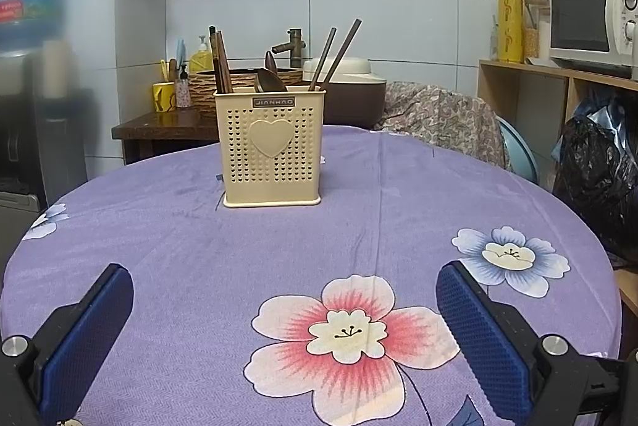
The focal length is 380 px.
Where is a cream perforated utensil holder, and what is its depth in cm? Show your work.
Position in the image: (268, 133)
Edge pixels: (220, 148), (319, 145)
Apparent span = √((319 − 220)² + (148 − 145)²) = 99 px
Actual span ≈ 13.0 cm
Depth = focal length × actual span / apparent span = 380 × 13.0 / 99 = 49.9 cm
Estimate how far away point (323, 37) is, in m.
1.419
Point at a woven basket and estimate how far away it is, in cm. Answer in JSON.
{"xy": [199, 83], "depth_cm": 110.8}
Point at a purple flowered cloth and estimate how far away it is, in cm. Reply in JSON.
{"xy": [285, 401], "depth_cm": 20.9}
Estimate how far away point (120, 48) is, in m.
1.135
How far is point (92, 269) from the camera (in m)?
0.350
